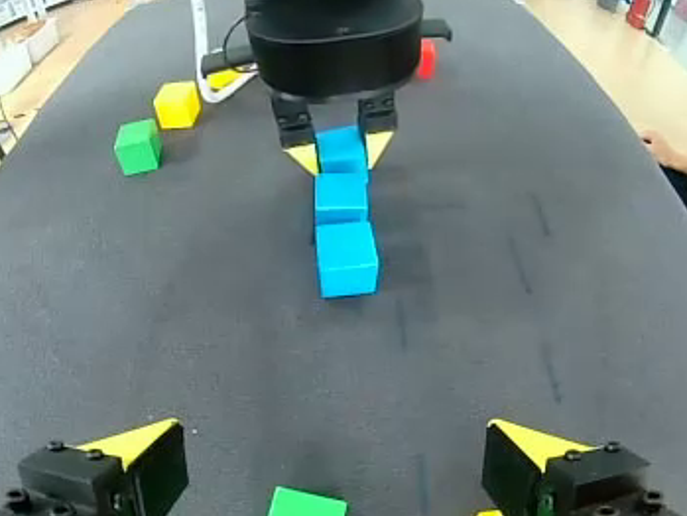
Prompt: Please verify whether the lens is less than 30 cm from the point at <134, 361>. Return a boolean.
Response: True

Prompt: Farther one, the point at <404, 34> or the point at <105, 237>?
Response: The point at <105, 237>.

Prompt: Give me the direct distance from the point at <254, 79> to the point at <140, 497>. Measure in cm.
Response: 38.8 cm.

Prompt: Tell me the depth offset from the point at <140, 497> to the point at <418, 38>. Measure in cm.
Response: 6.9 cm.

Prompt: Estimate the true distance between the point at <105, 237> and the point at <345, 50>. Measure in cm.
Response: 22.2 cm.

